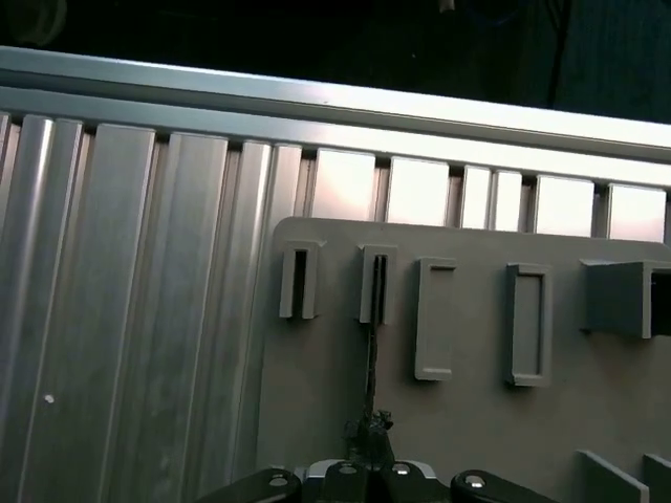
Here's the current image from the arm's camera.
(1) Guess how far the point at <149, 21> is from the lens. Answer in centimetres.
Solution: 102.4 centimetres
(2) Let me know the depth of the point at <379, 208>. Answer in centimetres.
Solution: 22.0 centimetres
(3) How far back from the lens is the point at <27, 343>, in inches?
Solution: 8.3 inches
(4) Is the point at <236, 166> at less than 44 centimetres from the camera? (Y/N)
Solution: Y
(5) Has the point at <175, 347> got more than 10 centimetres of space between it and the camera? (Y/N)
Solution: Y
